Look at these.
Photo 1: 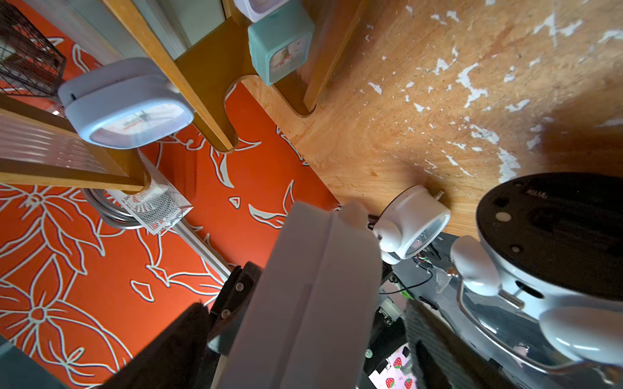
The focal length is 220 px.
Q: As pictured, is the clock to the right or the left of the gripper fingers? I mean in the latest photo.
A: left
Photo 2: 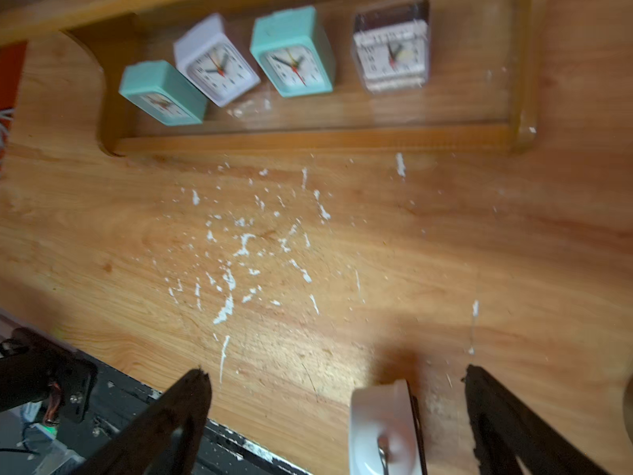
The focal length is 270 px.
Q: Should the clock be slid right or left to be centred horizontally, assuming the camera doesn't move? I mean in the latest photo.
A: right
